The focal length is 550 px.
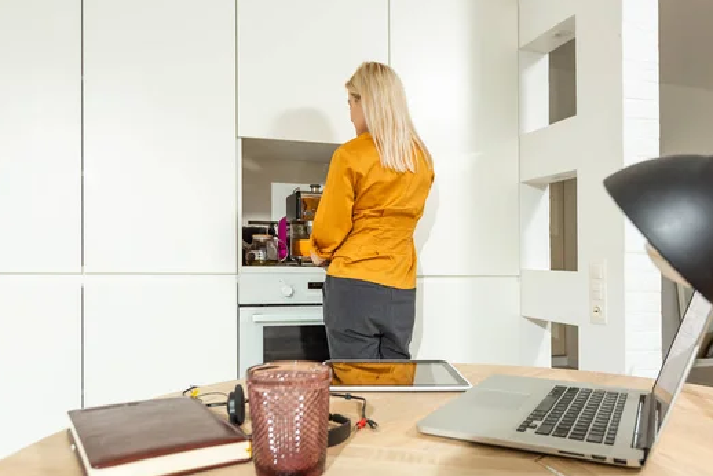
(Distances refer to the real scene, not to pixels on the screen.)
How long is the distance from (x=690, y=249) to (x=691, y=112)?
19.8 feet

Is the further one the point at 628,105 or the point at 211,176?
the point at 211,176

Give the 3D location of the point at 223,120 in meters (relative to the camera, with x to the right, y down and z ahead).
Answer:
(-0.54, -0.48, 2.25)

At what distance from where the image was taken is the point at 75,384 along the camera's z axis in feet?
6.70

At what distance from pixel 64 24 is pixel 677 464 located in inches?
92.5

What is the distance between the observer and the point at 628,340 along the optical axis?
186 centimetres

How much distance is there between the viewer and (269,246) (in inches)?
97.2

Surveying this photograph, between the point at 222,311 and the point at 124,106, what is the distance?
873 millimetres

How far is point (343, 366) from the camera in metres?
1.04

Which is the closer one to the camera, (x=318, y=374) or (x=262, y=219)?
(x=318, y=374)

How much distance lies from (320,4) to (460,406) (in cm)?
207

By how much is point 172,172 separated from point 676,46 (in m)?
4.22

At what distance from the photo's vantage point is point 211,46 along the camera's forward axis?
2.25 m

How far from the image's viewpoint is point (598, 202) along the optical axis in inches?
78.7

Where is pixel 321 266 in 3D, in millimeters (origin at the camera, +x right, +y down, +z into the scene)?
(-135, 110, 2121)

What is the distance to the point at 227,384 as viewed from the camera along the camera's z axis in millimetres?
953

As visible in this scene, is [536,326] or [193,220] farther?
[536,326]

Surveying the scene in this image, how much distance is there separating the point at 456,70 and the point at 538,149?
530mm

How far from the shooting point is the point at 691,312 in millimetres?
712

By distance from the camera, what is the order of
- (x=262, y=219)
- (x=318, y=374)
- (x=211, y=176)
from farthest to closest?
1. (x=262, y=219)
2. (x=211, y=176)
3. (x=318, y=374)

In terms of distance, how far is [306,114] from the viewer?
235 centimetres

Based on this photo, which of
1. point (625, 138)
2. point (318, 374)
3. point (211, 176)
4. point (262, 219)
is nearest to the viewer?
point (318, 374)

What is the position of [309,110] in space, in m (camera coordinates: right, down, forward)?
(-0.20, -0.54, 2.35)
